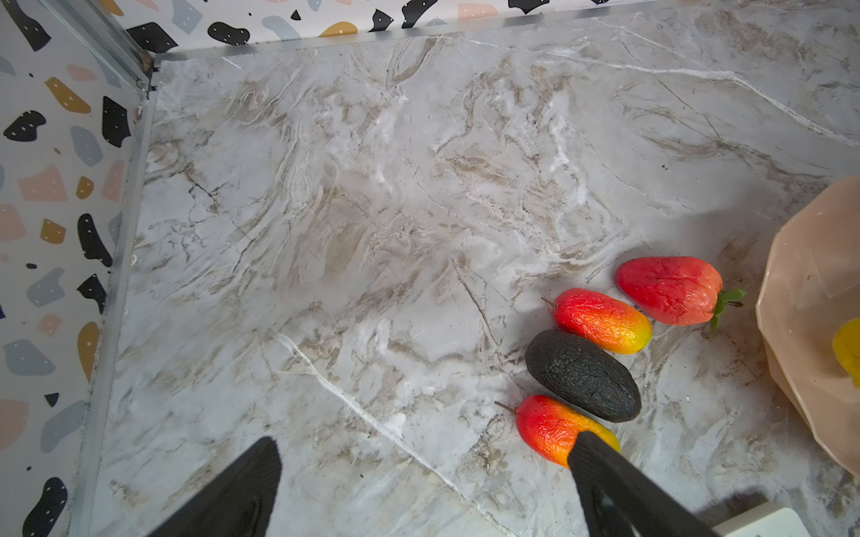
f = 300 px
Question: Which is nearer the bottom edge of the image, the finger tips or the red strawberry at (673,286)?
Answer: the finger tips

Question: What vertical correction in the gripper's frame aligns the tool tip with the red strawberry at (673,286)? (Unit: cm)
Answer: down by 3.1

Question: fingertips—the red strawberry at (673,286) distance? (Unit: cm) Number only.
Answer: 26.3

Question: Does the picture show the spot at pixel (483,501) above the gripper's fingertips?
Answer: no

